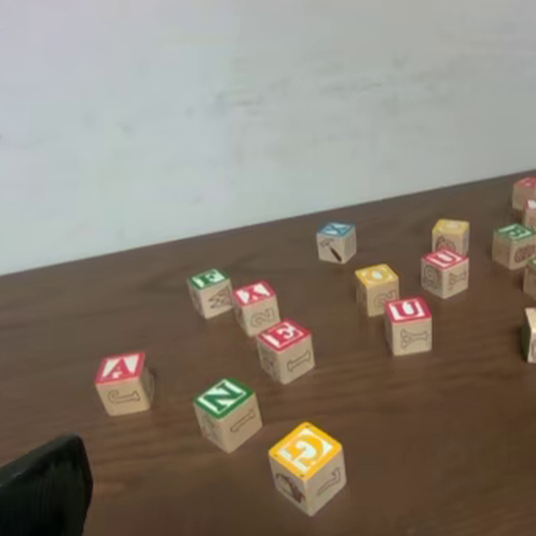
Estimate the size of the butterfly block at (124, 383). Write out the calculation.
True span ≈ 4.1 cm
Endpoints: (119, 354), (130, 412)
Span in the image = √((130 − 119)² + (412 − 354)²) = 59 px
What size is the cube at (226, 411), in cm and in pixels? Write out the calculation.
True span ≈ 3.9 cm
Endpoints: (210, 389), (247, 438)
Span in the image = √((247 − 210)² + (438 − 389)²) = 61 px
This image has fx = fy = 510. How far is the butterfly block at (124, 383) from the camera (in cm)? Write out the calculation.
Distance from the camera = focal length × true span ÷ span in the image = 510 × 4.1 ÷ 59 = 35.4 cm
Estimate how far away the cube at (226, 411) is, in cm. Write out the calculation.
Distance from the camera = focal length × true span ÷ span in the image = 510 × 3.9 ÷ 61 = 32.6 cm
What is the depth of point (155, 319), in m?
0.460
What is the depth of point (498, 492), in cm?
27.8
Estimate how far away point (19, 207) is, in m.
0.544
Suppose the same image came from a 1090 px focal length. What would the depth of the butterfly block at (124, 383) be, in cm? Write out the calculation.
Distance from the camera = focal length × true span ÷ span in the image = 1090 × 4.1 ÷ 59 = 75.7 cm
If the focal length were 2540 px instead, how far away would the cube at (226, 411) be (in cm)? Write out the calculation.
Distance from the camera = focal length × true span ÷ span in the image = 2540 × 3.9 ÷ 61 = 162.4 cm
